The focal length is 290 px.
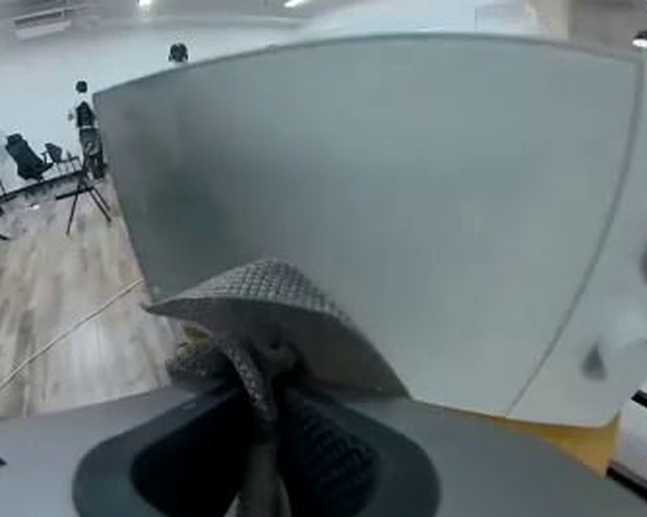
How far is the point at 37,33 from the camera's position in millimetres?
2599

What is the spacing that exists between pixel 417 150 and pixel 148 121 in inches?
7.19

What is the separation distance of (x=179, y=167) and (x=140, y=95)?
6.1 cm

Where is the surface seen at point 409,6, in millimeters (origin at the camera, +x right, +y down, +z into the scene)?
(1759, -4472, 4232)

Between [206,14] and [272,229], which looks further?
[206,14]

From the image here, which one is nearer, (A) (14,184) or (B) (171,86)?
(B) (171,86)

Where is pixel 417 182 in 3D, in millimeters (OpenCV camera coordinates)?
(49, -38, 146)

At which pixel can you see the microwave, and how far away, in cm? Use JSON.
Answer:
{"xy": [429, 221], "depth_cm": 15.6}

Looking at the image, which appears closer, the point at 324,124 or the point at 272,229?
the point at 324,124

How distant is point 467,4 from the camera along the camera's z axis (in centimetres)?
369.3

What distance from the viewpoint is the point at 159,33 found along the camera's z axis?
4.036 metres

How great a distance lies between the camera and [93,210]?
2.780 meters

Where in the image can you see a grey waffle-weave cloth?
[254,316]

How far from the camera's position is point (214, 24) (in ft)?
14.854

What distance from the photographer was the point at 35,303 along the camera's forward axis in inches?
54.45

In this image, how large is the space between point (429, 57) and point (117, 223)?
316.1 cm

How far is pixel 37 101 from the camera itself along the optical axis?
317.0 cm

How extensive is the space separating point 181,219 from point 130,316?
154.9 centimetres

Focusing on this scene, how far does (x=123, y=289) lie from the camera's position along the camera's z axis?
1591mm
